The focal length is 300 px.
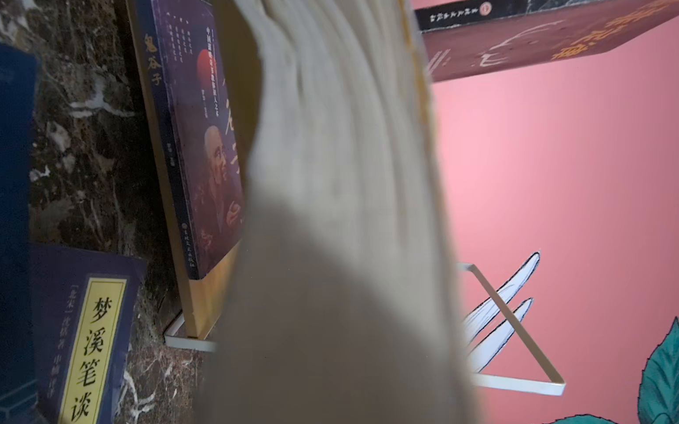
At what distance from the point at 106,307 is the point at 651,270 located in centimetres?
85.2

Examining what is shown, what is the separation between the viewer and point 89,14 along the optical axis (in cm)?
18.6

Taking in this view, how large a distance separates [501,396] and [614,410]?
0.750ft

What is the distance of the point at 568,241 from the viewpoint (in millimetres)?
607

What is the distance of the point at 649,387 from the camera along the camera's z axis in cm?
68.4

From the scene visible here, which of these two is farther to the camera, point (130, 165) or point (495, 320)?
point (495, 320)

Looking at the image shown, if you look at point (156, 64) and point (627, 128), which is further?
point (627, 128)

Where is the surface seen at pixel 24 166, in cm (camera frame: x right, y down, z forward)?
(-11.9, -1.6, 9.9)

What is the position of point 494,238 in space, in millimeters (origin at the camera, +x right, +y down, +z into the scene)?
(289, 50, 606)

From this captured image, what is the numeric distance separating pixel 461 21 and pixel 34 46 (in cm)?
24.3

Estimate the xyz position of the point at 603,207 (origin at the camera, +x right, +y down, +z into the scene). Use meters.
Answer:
(0.461, -0.005, 0.589)

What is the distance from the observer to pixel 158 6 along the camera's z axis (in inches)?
7.32

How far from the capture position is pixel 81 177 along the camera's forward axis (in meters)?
0.179

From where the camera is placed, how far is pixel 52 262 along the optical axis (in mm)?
137

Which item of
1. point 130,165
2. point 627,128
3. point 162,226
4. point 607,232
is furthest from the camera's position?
point 607,232

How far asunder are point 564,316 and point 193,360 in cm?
70.1

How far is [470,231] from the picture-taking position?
603 mm

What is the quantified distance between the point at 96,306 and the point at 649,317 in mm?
898

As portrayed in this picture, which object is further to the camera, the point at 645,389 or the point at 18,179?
the point at 645,389

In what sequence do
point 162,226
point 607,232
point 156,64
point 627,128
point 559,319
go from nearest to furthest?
1. point 156,64
2. point 162,226
3. point 627,128
4. point 607,232
5. point 559,319

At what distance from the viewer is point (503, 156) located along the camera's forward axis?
564mm

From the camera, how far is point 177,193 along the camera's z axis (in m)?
0.220

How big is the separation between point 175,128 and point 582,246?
2.313ft
